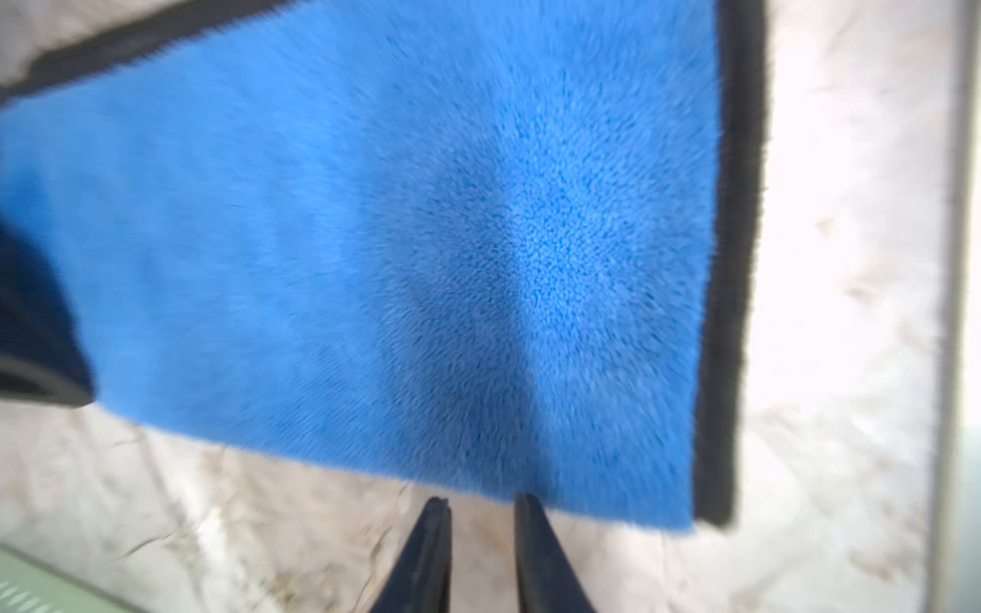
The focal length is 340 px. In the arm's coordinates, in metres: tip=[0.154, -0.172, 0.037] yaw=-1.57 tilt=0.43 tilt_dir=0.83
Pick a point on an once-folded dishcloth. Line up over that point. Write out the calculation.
Once-folded dishcloth: pixel (424, 239)
Spot straight below the gripper: (507, 461)
Offset right in the image ≈ -0.027 m
Offset up in the image ≈ 0.069 m
Image right, in the arm's axes = (cos(yaw), sin(yaw)) = (cos(-1.57), sin(-1.57)) = (0.001, -1.000)
Image up, in the arm's axes = (-sin(yaw), cos(yaw)) = (1.000, 0.001)
Move = offset right × image right + offset up × image up = -0.027 × (0.001, -1.000) + 0.069 × (1.000, 0.001) = (0.069, 0.027) m
Target = tip + move = (0.154, -0.172) + (0.069, 0.027) = (0.223, -0.145) m
Distance to move = √(0.069² + 0.027²) = 0.074 m
Lined up before the move (within 0.02 m)? 0.074 ≥ 0.02, so no
